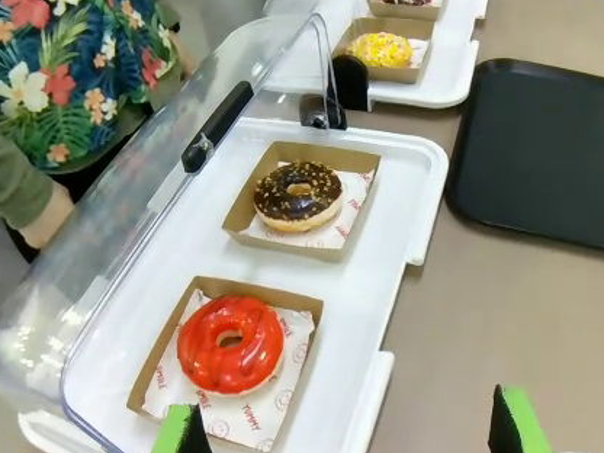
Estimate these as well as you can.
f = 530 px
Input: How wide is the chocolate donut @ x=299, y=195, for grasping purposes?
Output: ~9.1 centimeters
